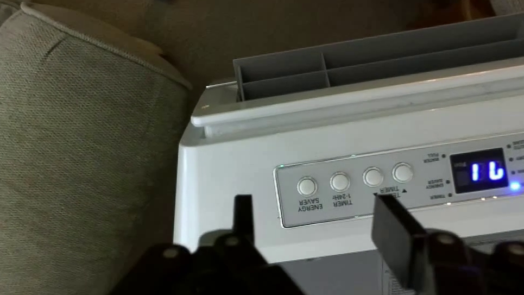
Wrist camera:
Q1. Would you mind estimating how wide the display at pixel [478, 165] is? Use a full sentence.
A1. The display at pixel [478, 165] is roughly 3.8 cm across.

